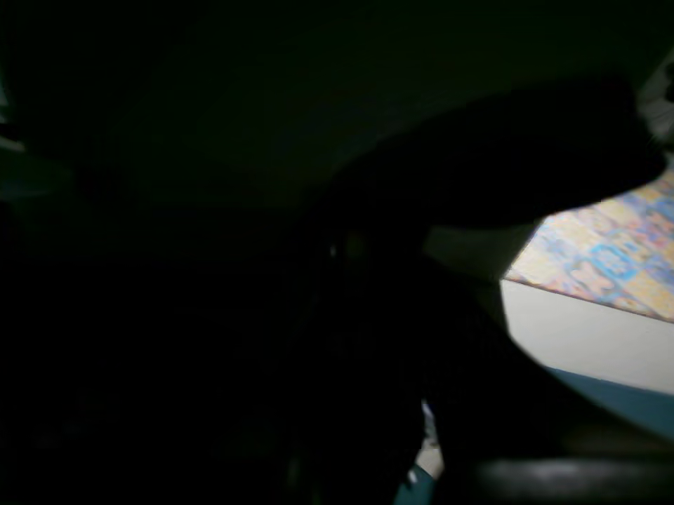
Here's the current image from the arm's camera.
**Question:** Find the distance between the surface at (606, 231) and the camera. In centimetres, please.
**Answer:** 69.0 cm

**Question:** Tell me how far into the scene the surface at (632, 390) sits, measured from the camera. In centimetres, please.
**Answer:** 47.6 cm

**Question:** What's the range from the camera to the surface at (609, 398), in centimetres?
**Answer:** 46.7 cm

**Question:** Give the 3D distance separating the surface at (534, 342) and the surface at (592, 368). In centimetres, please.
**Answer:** 8.5 cm

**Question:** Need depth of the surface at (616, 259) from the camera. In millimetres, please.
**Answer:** 639 mm

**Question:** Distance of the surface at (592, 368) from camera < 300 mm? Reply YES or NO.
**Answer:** NO

